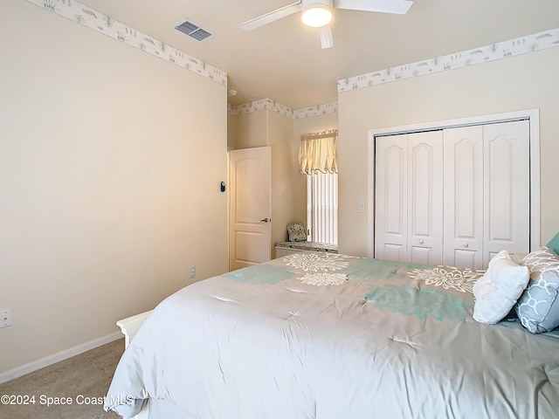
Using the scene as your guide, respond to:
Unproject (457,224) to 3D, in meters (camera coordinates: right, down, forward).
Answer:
(1.80, 0.15, 2.99)

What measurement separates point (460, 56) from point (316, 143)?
2075 millimetres

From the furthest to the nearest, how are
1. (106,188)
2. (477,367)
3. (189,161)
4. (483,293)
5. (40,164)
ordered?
(189,161) > (106,188) > (40,164) > (483,293) > (477,367)

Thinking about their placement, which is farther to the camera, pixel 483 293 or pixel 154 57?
pixel 154 57

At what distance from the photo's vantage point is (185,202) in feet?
10.2

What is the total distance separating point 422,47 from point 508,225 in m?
1.88

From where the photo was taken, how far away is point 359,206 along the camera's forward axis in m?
3.52

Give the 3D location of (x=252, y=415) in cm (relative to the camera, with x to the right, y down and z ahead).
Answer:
(-9, 72, 102)

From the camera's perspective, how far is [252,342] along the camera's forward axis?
108cm

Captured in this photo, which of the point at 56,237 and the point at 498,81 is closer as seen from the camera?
the point at 56,237

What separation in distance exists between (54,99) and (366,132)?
2.96 m

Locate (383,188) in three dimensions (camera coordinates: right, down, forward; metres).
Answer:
(1.19, -0.24, 3.39)

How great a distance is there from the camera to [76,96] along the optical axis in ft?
7.36

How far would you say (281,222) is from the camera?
14.8 feet

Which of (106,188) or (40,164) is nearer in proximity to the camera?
(40,164)

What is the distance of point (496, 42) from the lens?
275 cm

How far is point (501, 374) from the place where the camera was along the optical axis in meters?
0.81

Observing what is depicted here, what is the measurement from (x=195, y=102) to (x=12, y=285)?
223 cm

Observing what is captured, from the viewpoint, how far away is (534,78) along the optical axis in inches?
104

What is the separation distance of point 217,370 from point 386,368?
2.05 feet

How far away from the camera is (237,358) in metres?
1.09

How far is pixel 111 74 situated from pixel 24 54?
22.6 inches

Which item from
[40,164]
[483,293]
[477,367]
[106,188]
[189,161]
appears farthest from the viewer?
[189,161]
